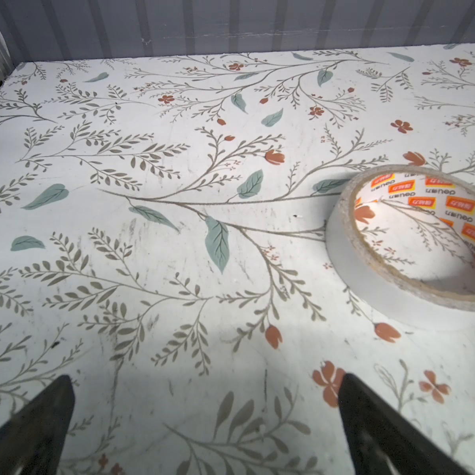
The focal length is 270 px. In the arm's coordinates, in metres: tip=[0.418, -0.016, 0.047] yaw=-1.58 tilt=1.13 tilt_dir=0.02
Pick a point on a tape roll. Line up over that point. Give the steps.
Tape roll: pixel (344, 246)
Where the gripper would land: (207, 407)
Offset right in the picture: about 0.074 m
Offset up in the picture: about 0.067 m
Picture right, in the arm's axes = (cos(yaw), sin(yaw)) = (cos(-1.58), sin(-1.58)) = (-0.009, -1.000)
Picture up, in the arm's axes = (-sin(yaw), cos(yaw)) = (1.000, -0.009)
Move = offset right * picture right + offset up * picture up = 0.074 * (-0.009, -1.000) + 0.067 * (1.000, -0.009) = (0.066, -0.075) m
Goal = tip + move = (0.418, -0.016) + (0.066, -0.075) = (0.484, -0.091) m
Length of the move = sqrt(0.066^2 + (-0.075)^2) = 0.100 m
Lined up already (within 0.02 m)? 0.100 >= 0.02, so no
